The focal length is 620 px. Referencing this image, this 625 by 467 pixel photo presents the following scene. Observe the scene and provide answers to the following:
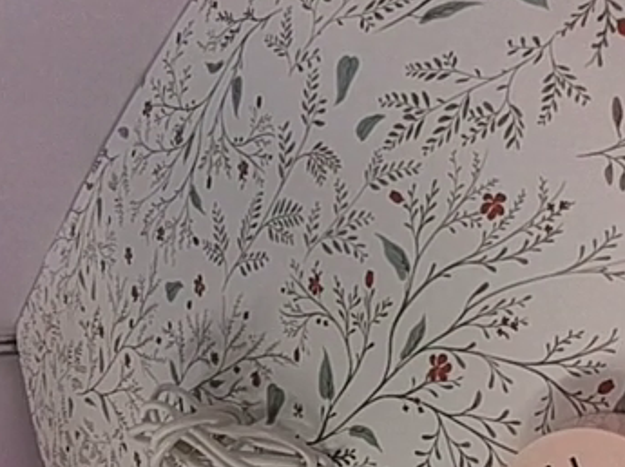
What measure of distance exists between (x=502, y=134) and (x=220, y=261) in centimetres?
25.8

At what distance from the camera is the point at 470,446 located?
299 mm

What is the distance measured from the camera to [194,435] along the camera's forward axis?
394 millimetres

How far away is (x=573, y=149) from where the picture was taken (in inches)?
10.32

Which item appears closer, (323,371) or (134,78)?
(323,371)

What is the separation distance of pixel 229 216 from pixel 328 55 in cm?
14.8

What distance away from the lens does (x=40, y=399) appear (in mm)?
870

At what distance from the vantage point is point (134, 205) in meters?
0.595

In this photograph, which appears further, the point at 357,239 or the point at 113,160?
the point at 113,160

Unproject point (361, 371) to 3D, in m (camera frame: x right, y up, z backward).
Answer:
(0.029, -0.082, -0.359)

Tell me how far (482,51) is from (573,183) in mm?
86

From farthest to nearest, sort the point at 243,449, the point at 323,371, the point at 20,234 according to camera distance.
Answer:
1. the point at 20,234
2. the point at 243,449
3. the point at 323,371

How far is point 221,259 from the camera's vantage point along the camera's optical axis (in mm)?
474

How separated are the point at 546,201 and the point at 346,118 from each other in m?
0.144

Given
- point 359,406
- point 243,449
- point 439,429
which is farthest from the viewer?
point 243,449

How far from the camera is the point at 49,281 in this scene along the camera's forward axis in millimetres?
813

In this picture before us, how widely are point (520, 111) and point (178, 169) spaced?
0.327 metres

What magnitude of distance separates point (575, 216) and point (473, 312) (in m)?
0.073

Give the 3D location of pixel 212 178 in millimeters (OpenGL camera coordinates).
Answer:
(-79, 44, -485)

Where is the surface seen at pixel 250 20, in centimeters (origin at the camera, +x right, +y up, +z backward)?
(-4.8, 16.2, -45.3)

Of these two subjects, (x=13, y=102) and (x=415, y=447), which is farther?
(x=13, y=102)

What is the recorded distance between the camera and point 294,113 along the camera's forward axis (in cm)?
41.0

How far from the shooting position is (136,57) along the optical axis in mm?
563
